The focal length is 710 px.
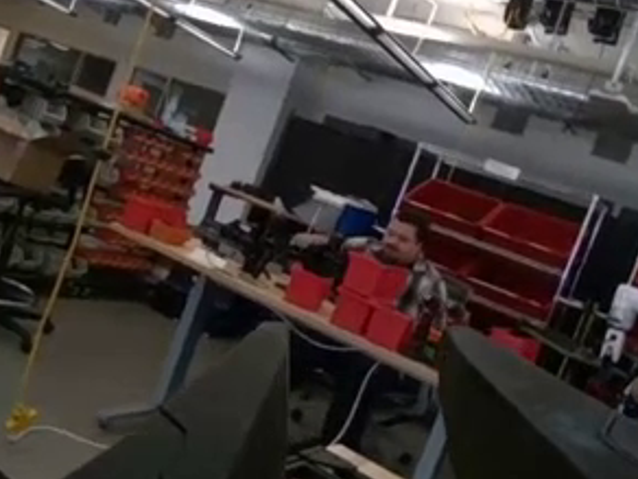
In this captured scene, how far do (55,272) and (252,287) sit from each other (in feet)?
5.752

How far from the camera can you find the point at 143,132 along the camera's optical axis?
4.458 metres

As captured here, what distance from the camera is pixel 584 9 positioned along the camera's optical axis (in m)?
4.013

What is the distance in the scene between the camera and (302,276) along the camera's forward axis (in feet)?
8.639

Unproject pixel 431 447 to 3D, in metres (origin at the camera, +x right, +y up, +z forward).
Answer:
(0.403, -0.747, 2.545)

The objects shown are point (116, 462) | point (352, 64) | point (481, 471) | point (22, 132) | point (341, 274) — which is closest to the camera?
point (116, 462)

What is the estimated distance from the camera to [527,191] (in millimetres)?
4670

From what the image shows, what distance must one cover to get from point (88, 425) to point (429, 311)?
146.1 cm

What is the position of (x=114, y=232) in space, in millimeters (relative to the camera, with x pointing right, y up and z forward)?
(-853, 27, 2939)

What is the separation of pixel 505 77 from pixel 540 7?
25.10 inches

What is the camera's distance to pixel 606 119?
465.1 centimetres

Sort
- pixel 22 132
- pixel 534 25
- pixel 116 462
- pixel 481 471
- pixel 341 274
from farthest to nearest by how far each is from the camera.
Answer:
pixel 534 25, pixel 22 132, pixel 341 274, pixel 481 471, pixel 116 462

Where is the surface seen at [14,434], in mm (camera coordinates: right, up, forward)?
(-1110, -708, 2548)

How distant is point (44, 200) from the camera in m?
3.498

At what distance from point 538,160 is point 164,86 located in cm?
273.9

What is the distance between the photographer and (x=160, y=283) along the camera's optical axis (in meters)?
5.107

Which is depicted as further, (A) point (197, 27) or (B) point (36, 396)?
(A) point (197, 27)

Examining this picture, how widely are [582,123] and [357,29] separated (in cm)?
167.0

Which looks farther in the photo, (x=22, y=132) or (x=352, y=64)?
(x=352, y=64)

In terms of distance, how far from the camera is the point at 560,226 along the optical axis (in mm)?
4361

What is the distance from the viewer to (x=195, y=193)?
17.043 feet

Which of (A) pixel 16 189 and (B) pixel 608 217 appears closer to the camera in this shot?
(A) pixel 16 189

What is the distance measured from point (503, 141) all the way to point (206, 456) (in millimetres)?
5016
